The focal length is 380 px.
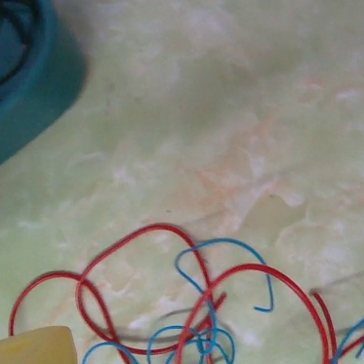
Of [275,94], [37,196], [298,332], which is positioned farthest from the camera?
[37,196]

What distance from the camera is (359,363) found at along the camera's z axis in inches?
8.68

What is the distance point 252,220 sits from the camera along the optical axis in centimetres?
24.6

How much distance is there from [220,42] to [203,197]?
0.109 metres

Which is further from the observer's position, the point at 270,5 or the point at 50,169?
the point at 50,169

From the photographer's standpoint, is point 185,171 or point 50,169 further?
point 50,169

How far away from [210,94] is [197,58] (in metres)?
0.028

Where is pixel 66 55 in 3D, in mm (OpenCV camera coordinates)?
(-71, -79, 245)

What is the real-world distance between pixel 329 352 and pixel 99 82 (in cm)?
24.1

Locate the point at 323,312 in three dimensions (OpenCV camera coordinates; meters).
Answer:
(0.089, 0.082, 0.229)

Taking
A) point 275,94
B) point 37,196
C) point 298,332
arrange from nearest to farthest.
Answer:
1. point 298,332
2. point 275,94
3. point 37,196

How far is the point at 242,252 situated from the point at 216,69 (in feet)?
0.413

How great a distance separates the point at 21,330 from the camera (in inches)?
10.81

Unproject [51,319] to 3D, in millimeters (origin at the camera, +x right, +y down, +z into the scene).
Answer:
(-90, 96, 270)

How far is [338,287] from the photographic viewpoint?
0.229m

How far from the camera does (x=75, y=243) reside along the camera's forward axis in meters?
0.273

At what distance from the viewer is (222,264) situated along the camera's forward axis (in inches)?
9.74

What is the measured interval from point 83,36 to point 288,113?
0.161 m

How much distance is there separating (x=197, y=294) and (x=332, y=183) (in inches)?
4.49

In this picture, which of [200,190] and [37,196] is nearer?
[200,190]

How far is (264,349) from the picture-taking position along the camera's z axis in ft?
0.771

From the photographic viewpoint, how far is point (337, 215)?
23.4cm

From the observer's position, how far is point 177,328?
243 mm
